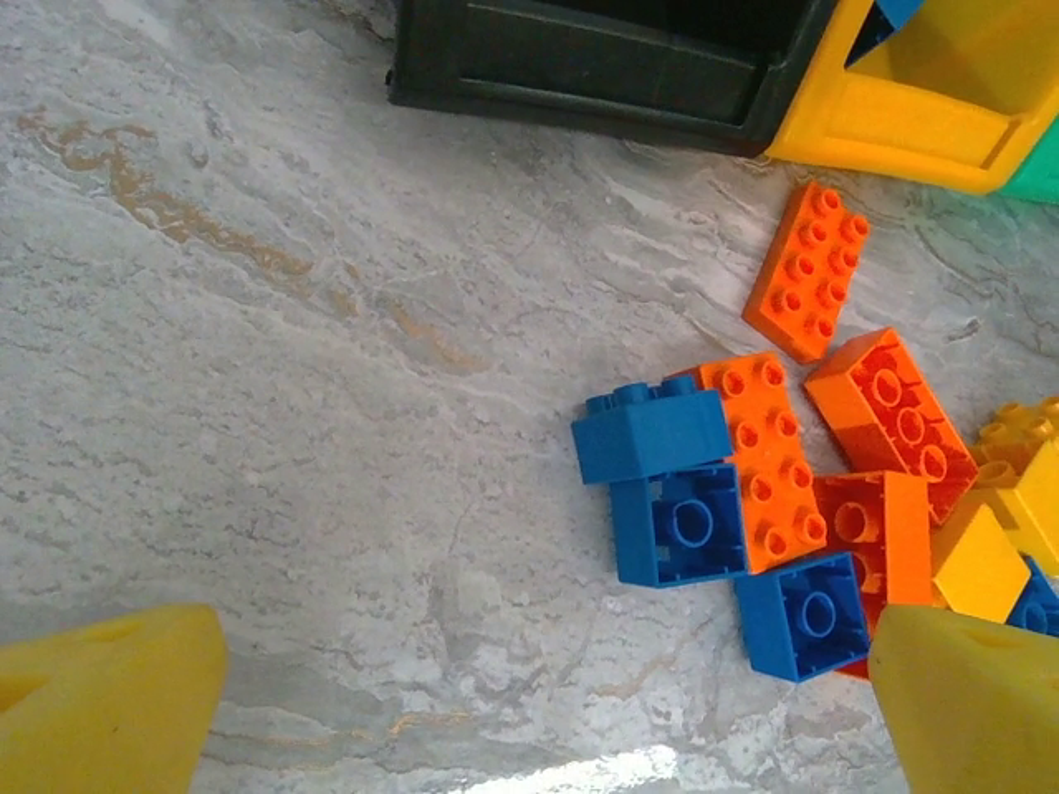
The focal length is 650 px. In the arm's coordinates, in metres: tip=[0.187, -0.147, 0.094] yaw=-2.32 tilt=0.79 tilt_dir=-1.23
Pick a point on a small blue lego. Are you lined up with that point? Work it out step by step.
Small blue lego: pixel (679, 521)
Going straight down, the gripper lands at: (411, 602)
Error right in the image ~ 0.072 m
Error up in the image ~ 0.021 m
Image right, in the arm's axes = (cos(yaw), sin(yaw)) = (cos(-2.32), sin(-2.32)) = (-0.681, -0.732)
Image up, in the arm's axes = (-sin(yaw), cos(yaw)) = (0.732, -0.681)
Move = error right * image right + error up * image up = 0.072 * (-0.681, -0.732) + 0.021 * (0.732, -0.681) = (-0.034, -0.067) m
New position = tip + move = (0.187, -0.147) + (-0.034, -0.067) = (0.153, -0.214) m
Length of the move = sqrt((-0.034)**2 + (-0.067)**2) = 0.075 m
Lined up (within 0.02 m)? 0.075 >= 0.02, so no
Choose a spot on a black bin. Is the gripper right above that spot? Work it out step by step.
Black bin: pixel (685, 73)
Going straight down, the gripper lands at: (411, 602)
Error right in the image ~ 0.060 m
Error up in the image ~ 0.145 m
Image right, in the arm's axes = (cos(yaw), sin(yaw)) = (cos(-2.32), sin(-2.32)) = (-0.681, -0.732)
Image up, in the arm's axes = (-sin(yaw), cos(yaw)) = (0.732, -0.681)
Move = error right * image right + error up * image up = 0.060 * (-0.681, -0.732) + 0.145 * (0.732, -0.681) = (0.065, -0.143) m
New position = tip + move = (0.187, -0.147) + (0.065, -0.143) = (0.252, -0.290) m
Length of the move = sqrt(0.065**2 + (-0.143)**2) = 0.157 m
Lined up (within 0.02 m)? 0.157 >= 0.02, so no
